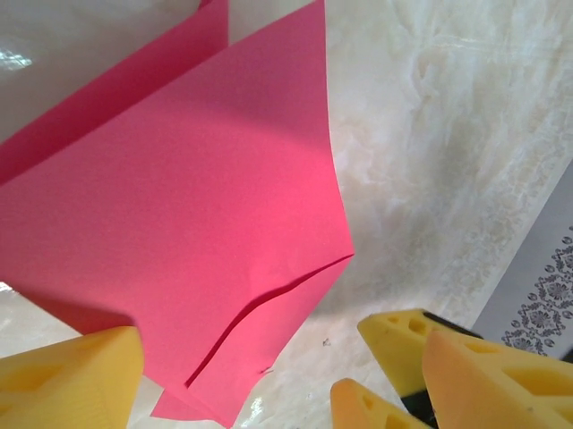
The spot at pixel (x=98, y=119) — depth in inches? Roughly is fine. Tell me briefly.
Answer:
3 inches.
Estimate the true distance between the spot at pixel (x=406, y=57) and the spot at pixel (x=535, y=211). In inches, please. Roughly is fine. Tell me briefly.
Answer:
Somewhere around 20 inches.
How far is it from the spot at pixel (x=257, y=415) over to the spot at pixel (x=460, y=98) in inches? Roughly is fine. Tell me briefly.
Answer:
Around 10 inches, point to point.
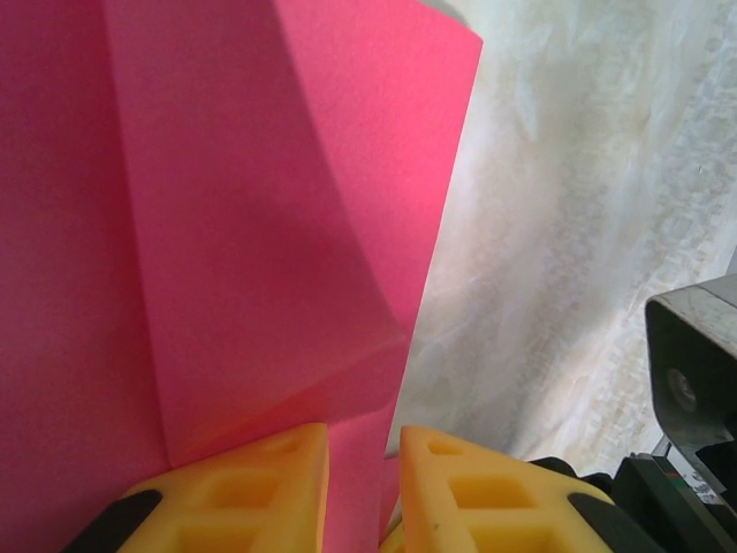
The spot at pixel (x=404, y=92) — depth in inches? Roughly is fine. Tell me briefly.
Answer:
3 inches.
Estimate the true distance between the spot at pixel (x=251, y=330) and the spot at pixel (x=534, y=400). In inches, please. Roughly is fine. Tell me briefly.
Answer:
Somewhere around 6 inches.
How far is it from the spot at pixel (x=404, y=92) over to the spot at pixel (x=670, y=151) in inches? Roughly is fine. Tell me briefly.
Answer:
Around 7 inches, point to point.
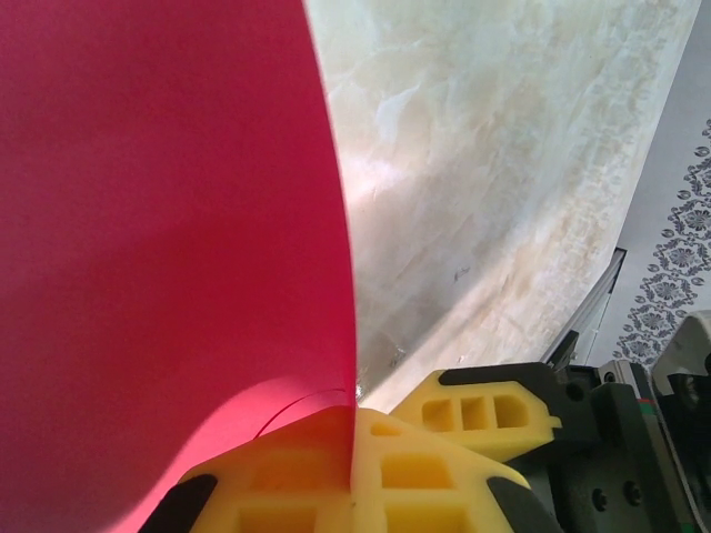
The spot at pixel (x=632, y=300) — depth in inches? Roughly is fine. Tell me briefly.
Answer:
28 inches.
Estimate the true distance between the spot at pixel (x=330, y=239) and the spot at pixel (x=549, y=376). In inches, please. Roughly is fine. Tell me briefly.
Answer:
Somewhere around 3 inches.
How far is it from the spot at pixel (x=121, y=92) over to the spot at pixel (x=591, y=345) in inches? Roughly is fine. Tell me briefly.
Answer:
Around 34 inches, point to point.
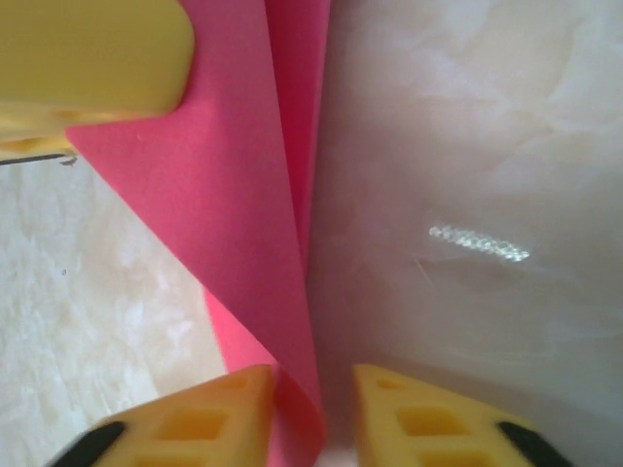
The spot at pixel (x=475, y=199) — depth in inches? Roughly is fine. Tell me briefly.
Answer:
3 inches.
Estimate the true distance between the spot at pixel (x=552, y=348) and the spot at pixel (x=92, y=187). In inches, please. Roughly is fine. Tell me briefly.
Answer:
Somewhere around 8 inches.
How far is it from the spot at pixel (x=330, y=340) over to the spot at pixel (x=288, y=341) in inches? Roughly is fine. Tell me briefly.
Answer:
Around 1 inch, point to point.
